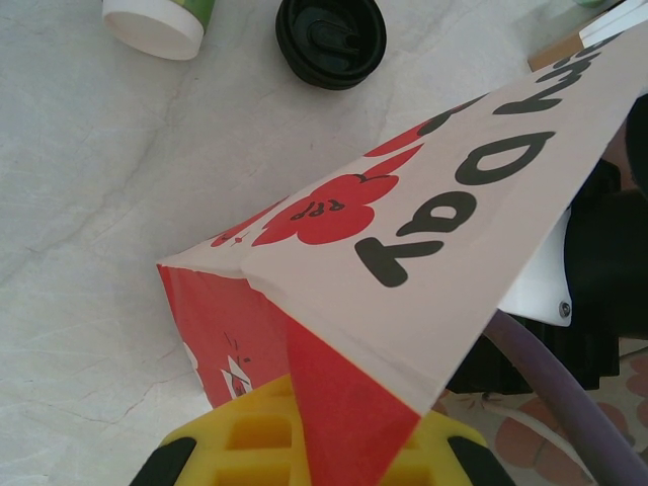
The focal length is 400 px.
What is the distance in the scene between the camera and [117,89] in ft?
0.934

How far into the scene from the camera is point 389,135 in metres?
0.366

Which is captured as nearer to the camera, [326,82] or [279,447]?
[279,447]

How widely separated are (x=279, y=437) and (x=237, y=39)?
322 millimetres

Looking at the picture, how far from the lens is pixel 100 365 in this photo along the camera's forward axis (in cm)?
27.2

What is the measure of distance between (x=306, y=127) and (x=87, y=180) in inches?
6.76

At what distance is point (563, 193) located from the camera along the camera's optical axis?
63 millimetres

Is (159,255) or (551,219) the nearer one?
(551,219)

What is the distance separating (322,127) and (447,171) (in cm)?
26.7

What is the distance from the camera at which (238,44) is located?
0.319 m

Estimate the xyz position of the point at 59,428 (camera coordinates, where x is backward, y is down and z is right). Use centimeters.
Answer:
(-26.1, 12.2, -17.2)

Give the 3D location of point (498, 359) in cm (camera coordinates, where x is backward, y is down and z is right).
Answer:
(-15.9, 4.6, 7.2)

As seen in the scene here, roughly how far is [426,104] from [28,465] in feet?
1.386

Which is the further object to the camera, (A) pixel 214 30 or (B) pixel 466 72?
(B) pixel 466 72

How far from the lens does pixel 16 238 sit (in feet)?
0.846

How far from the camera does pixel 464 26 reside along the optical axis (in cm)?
40.6

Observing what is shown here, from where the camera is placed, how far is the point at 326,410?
62 millimetres
